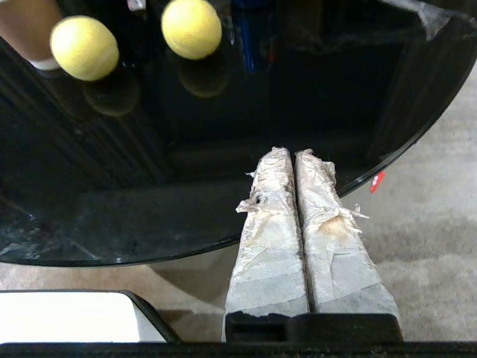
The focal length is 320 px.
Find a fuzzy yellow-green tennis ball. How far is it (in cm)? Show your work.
Position in the image: (83, 43)
Opposite edges: (59, 65), (108, 30)
Apparent size = √((108 − 59)² + (65 − 30)²) = 60 px
Physical size ≈ 6.5 cm
Depth = focal length × physical size ÷ apparent size = 320 × 6.5 ÷ 60 = 34.7 cm
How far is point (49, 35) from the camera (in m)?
0.364
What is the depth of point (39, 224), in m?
0.296
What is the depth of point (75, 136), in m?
0.344
